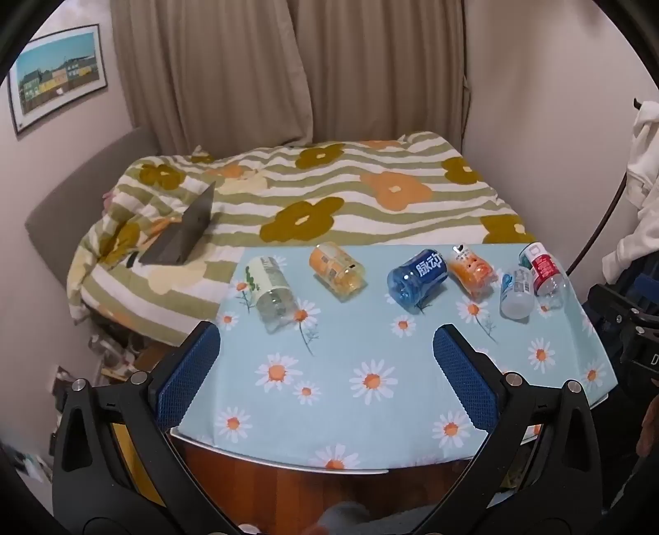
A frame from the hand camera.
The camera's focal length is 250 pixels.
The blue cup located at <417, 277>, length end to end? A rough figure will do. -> Around 106 millimetres, longest side.
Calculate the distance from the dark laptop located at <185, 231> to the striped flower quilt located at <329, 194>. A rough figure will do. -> It comes to 540 millimetres.
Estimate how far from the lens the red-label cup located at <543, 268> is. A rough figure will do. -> The camera is 343 millimetres from the red-label cup located at <543, 268>.
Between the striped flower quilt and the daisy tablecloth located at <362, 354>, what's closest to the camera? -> The daisy tablecloth is nearer the lens.
